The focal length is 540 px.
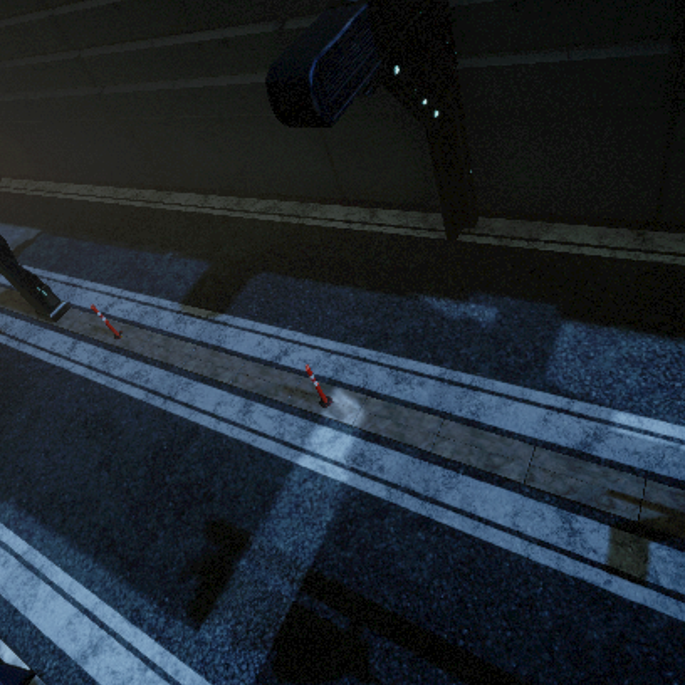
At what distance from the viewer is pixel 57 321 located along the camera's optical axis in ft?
39.9

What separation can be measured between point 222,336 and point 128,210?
6.72 m

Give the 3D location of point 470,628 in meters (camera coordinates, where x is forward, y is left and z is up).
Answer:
(6.30, -1.39, -3.12)

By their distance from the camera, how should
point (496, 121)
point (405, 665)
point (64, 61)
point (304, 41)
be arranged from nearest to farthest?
point (304, 41) → point (405, 665) → point (496, 121) → point (64, 61)

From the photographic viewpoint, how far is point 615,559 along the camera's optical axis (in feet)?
20.8

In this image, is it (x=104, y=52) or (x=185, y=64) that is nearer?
(x=185, y=64)

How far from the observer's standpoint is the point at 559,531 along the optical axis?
6.65 m

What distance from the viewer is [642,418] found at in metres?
7.19

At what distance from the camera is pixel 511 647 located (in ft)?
20.0

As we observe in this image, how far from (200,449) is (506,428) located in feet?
15.5

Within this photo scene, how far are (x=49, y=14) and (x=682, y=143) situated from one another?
12.7m

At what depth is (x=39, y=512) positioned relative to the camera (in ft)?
29.3

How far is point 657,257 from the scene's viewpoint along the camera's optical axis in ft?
28.4

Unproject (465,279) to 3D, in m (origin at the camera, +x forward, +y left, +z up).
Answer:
(9.48, -2.14, 1.14)

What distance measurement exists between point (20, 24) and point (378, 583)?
14.0 metres

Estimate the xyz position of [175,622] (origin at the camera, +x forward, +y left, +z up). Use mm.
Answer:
(7221, 2198, -3608)

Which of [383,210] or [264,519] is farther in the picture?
[383,210]

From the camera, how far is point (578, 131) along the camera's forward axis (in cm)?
832

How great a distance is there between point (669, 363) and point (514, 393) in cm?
203

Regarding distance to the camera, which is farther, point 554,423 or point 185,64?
point 185,64

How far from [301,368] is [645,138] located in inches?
251

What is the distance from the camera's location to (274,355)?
31.7 ft

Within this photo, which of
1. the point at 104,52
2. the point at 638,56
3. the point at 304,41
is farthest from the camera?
the point at 104,52
